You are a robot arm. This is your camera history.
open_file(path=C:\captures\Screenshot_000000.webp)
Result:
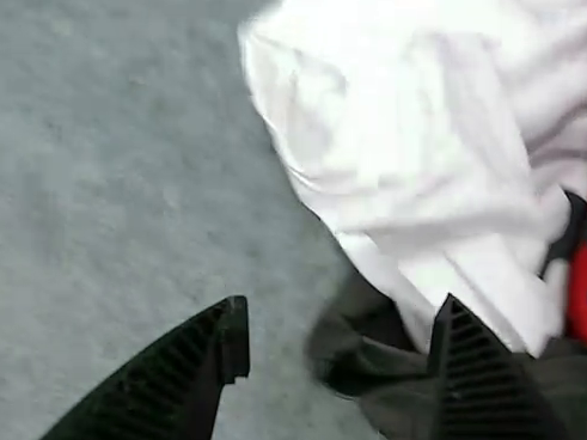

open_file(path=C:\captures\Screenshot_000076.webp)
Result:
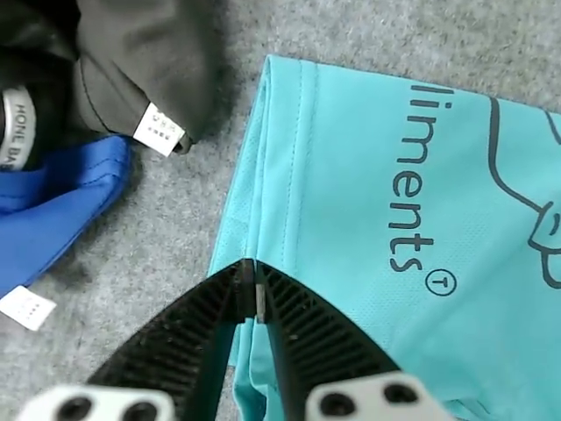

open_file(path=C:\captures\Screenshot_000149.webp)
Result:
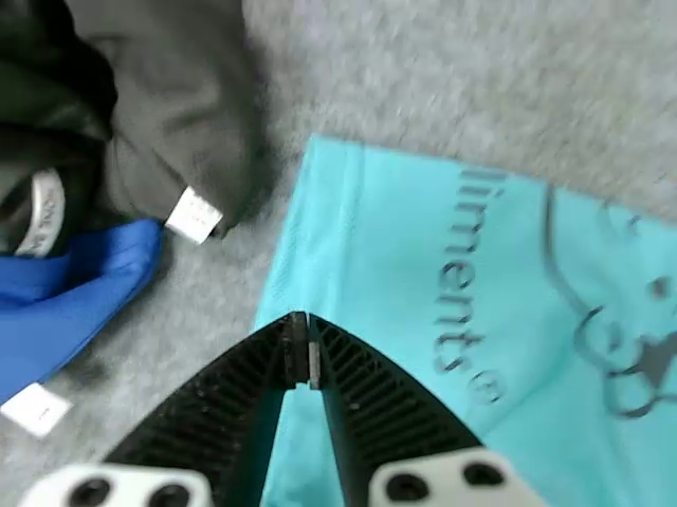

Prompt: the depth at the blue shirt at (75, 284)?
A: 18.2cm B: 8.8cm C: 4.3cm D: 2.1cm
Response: A

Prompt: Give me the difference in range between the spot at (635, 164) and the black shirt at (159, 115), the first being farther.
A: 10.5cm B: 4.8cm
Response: B

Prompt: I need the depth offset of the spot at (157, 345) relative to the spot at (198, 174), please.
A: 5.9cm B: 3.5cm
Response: B

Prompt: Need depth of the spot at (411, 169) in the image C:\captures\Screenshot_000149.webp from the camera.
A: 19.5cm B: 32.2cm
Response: A

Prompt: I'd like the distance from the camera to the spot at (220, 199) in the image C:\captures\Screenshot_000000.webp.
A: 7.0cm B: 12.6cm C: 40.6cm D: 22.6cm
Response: D

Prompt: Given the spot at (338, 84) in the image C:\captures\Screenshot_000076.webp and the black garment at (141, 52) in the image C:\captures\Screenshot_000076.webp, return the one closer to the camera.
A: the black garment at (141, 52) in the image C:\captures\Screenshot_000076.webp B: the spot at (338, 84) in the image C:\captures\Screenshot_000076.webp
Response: A

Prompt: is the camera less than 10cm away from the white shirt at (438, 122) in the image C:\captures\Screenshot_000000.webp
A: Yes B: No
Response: B

